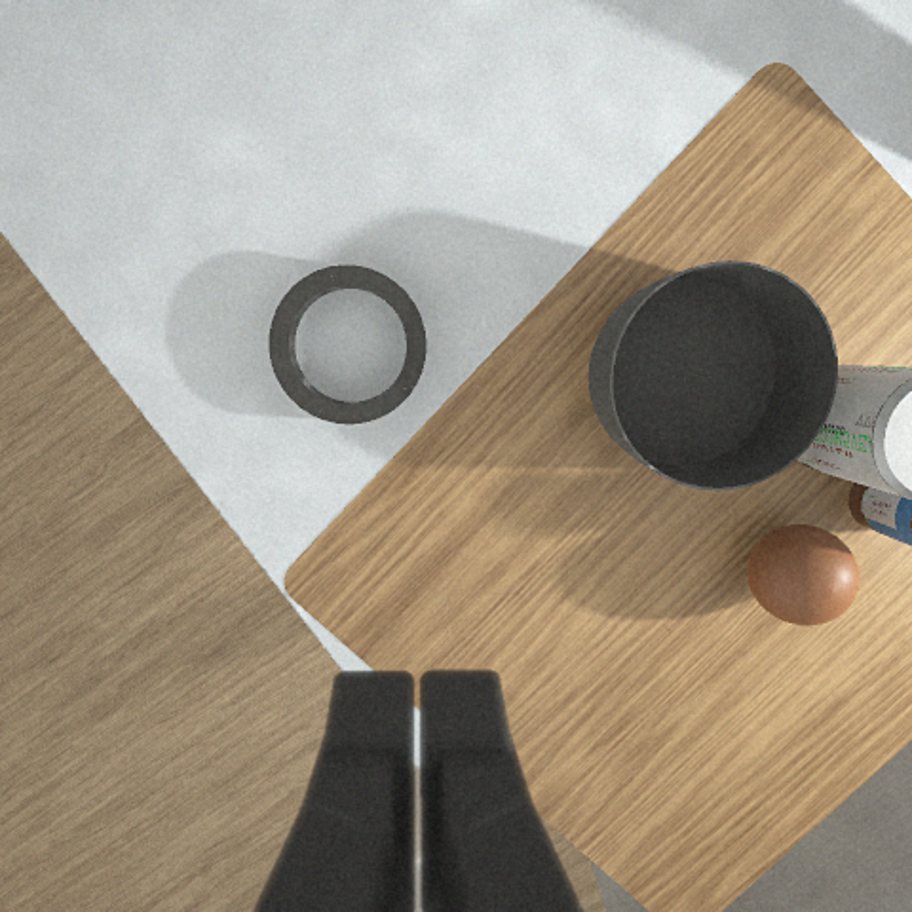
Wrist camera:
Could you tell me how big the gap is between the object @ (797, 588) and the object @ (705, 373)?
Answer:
roughly 5 centimetres
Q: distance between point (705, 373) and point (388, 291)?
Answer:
roughly 22 centimetres
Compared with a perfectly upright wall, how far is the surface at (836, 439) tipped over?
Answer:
roughly 0°
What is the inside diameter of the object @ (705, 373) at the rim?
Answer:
roughly 13 centimetres
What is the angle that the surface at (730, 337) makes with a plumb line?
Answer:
roughly 90°
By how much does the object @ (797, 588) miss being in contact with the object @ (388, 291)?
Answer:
roughly 25 centimetres
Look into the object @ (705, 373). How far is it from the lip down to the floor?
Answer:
roughly 6 centimetres
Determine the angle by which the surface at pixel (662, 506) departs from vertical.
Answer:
roughly 90°
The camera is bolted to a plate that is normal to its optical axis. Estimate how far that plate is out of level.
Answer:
roughly 9°
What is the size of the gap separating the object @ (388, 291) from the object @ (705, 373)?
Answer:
roughly 11 centimetres
